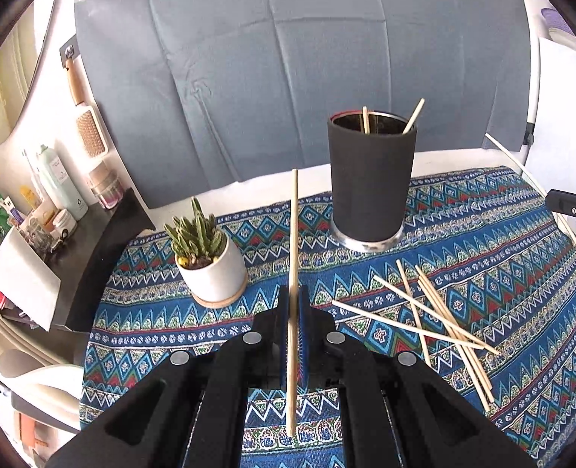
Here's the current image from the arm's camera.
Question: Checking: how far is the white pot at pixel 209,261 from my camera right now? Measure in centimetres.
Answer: 24.7cm

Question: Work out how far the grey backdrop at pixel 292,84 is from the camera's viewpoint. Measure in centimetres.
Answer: 35.3cm

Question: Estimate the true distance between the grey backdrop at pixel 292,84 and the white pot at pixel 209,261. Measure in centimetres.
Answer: 33.0cm

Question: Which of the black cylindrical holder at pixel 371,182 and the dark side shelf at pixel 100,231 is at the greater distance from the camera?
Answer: the dark side shelf

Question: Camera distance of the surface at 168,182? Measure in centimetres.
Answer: 45.9cm

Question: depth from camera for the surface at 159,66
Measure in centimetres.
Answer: 28.7cm

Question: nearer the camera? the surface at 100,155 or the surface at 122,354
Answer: the surface at 122,354

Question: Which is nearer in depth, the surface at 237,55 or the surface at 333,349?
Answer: the surface at 333,349

